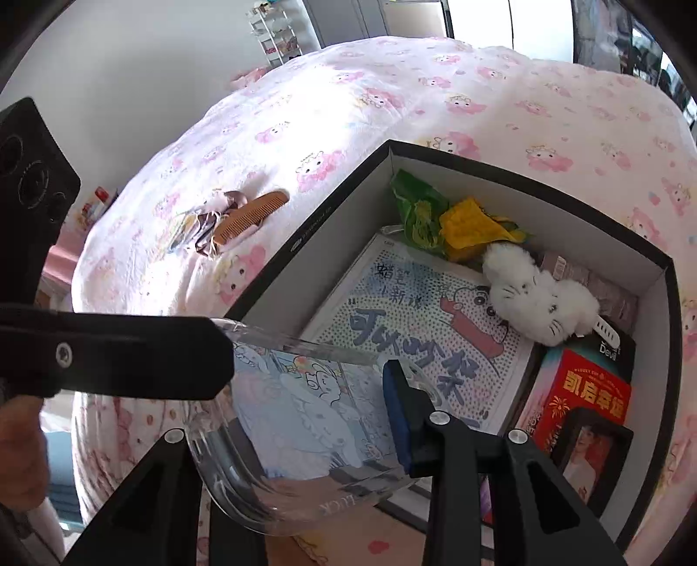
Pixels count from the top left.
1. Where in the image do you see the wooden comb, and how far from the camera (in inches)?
(248, 218), 13 inches
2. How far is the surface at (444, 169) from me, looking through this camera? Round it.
Depth: 8 inches.
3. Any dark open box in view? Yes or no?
Yes
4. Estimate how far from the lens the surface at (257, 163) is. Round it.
Its depth is about 16 inches.
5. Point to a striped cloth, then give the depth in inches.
There isn't a striped cloth in this view.
